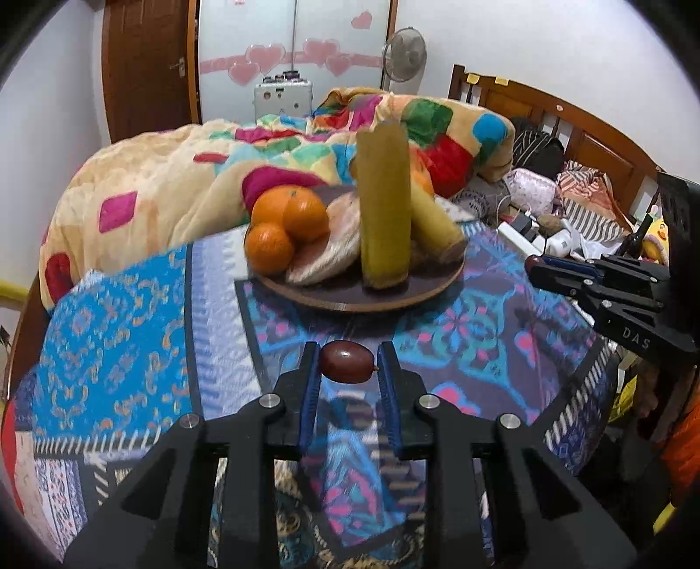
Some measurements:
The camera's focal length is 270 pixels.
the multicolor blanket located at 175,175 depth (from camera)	16.0 inches.
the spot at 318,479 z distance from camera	4.2 inches.
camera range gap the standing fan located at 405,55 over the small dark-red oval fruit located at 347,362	44.4 inches.
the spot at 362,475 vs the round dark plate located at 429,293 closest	The spot at 362,475.
